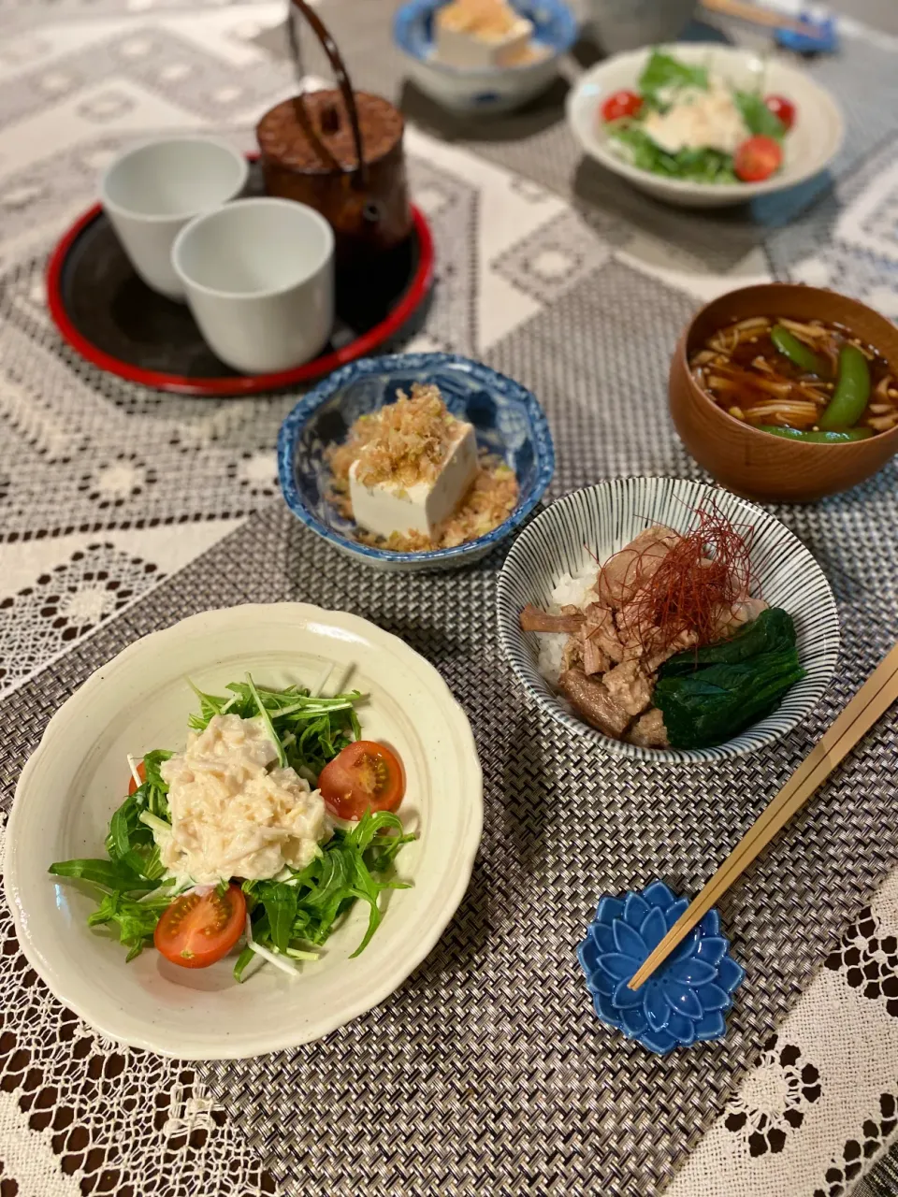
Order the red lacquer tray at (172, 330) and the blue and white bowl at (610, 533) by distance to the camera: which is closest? the blue and white bowl
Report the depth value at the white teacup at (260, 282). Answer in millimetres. 610 mm
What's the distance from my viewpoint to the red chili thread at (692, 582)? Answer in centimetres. 45.7 cm
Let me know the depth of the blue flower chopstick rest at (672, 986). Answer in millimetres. 413 mm
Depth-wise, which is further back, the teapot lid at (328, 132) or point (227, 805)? the teapot lid at (328, 132)
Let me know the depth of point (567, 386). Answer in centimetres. 60.4 cm
